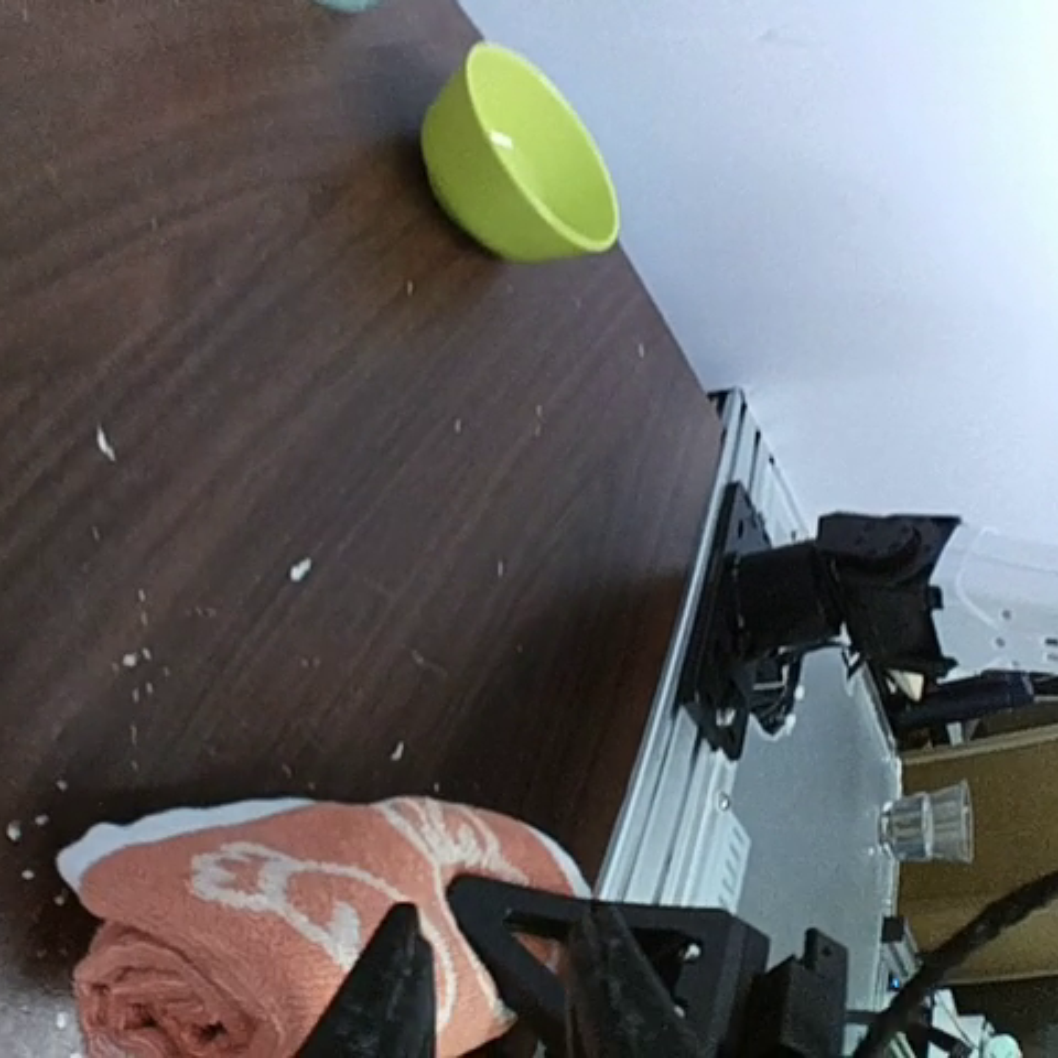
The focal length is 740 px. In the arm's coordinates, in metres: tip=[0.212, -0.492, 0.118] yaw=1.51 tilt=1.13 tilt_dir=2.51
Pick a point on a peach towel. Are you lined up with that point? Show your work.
Peach towel: at (239, 924)
Where the gripper would land if it went straight down: (285, 910)
Offset right in the image ≈ -0.009 m
Offset up in the image ≈ -0.004 m
Image right, in the arm's axes = (cos(yaw), sin(yaw)) = (cos(1.51), sin(1.51)) = (0.061, 0.998)
Image up, in the arm's axes = (-sin(yaw), cos(yaw)) = (-0.998, 0.061)
Move = offset right * image right + offset up * image up = -0.009 * (0.061, 0.998) + (-0.004) * (-0.998, 0.061) = (0.003, -0.009) m
Goal = tip + move = (0.212, -0.492) + (0.003, -0.009) = (0.215, -0.501) m
Length of the move = sqrt(0.003^2 + (-0.009)^2) = 0.009 m
Lined up (within 0.02 m)? 0.009 < 0.02, so yes
